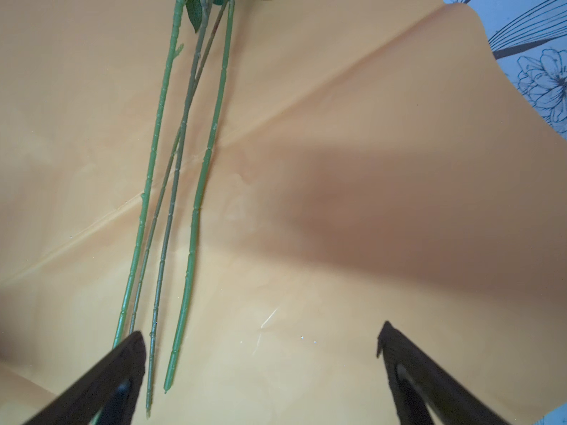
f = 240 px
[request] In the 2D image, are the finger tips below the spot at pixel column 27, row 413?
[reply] No.
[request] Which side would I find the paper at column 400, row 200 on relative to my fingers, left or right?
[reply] Right.
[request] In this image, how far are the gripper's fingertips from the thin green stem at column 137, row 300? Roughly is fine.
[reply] Approximately 157 millimetres.
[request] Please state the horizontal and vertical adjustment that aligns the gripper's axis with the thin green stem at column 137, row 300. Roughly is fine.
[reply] 106 millimetres to the left, 72 millimetres down.
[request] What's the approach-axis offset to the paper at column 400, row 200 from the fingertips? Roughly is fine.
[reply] Approximately 108 millimetres.
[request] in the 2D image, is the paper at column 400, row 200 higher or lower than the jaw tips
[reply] Higher.
